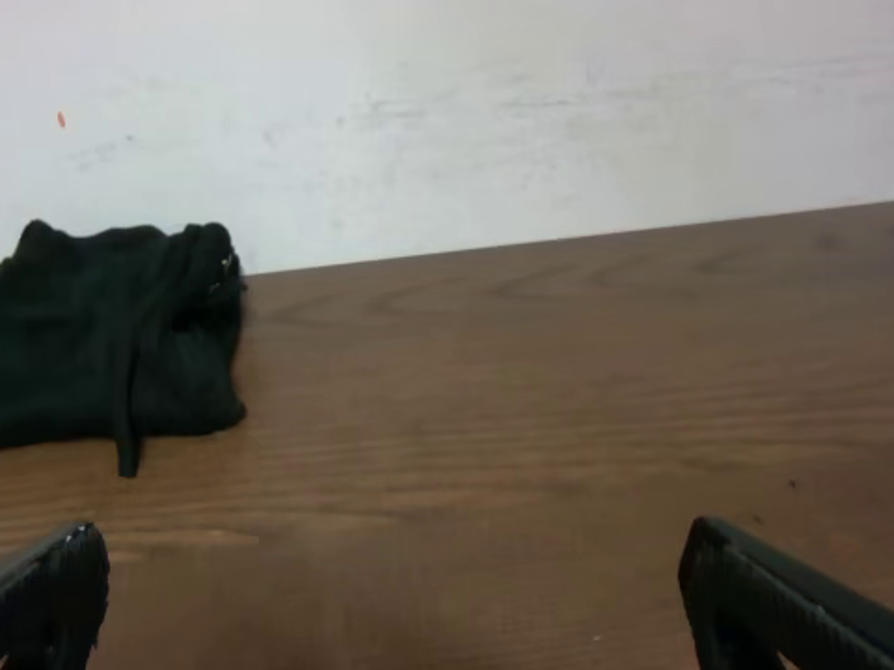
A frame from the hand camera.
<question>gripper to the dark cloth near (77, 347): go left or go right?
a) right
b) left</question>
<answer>b)</answer>
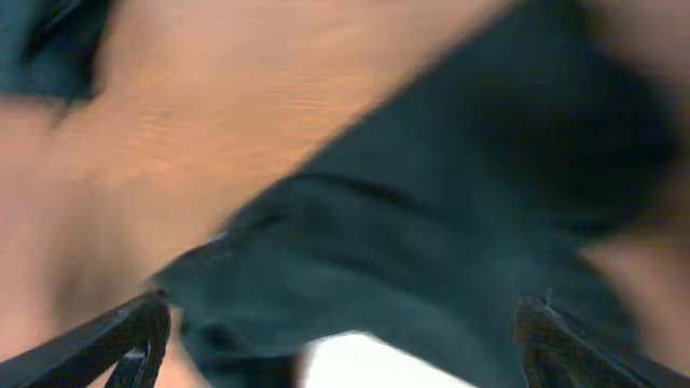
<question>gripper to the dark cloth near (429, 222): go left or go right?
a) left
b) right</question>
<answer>b)</answer>
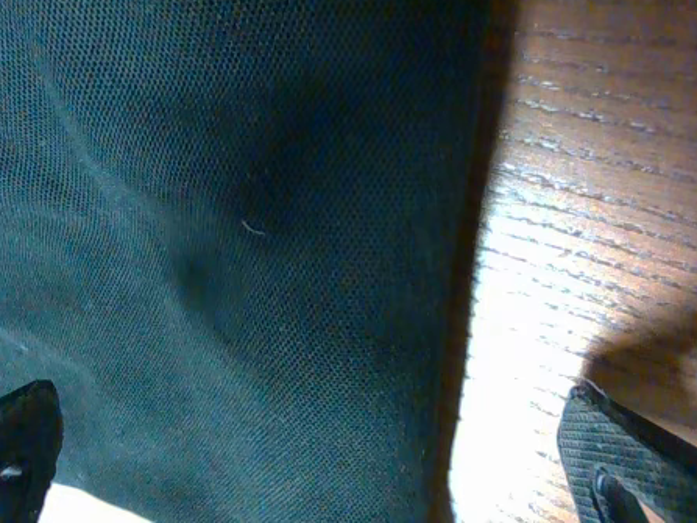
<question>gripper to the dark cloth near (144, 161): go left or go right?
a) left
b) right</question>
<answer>a)</answer>
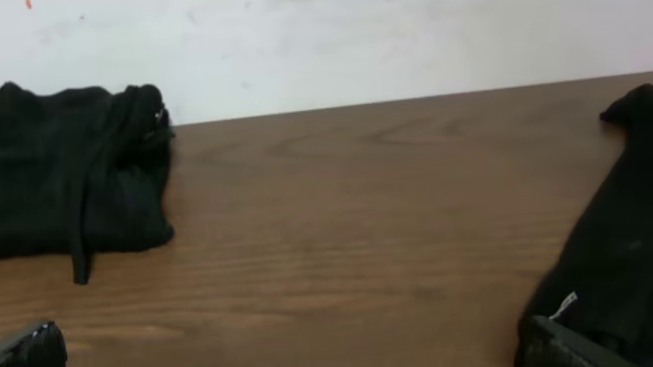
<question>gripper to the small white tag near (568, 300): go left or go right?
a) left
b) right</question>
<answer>b)</answer>
